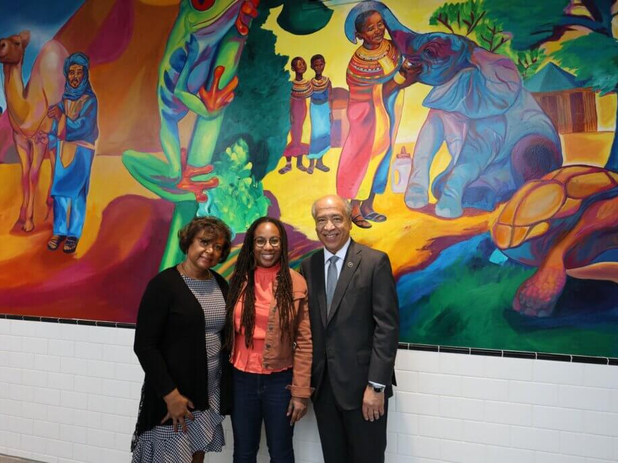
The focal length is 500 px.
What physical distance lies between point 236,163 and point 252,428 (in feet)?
5.06

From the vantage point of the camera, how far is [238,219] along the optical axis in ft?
10.2

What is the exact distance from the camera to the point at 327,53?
2.95 meters

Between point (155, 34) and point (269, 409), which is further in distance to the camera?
point (155, 34)

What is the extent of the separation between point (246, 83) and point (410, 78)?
1016 millimetres

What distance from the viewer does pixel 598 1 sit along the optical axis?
2.49 m

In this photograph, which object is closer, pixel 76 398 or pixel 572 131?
pixel 572 131

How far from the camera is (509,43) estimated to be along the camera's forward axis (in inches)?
103

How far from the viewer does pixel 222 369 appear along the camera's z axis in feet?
8.36

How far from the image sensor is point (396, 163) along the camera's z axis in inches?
111

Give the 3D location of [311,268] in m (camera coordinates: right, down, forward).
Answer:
(0.01, 0.19, 2.61)

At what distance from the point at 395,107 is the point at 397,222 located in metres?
0.64

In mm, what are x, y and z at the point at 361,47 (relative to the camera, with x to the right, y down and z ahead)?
(299, -1051, 2878)

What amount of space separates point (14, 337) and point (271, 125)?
2.44m

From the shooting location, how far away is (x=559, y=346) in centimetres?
253

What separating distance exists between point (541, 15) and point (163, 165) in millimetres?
2355

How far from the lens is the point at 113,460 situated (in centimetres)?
337

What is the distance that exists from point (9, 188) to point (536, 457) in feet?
12.5

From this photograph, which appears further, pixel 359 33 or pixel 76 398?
pixel 76 398

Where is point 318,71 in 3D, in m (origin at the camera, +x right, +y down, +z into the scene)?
(0.06, -0.94, 2.97)

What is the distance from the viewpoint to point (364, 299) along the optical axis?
2418mm
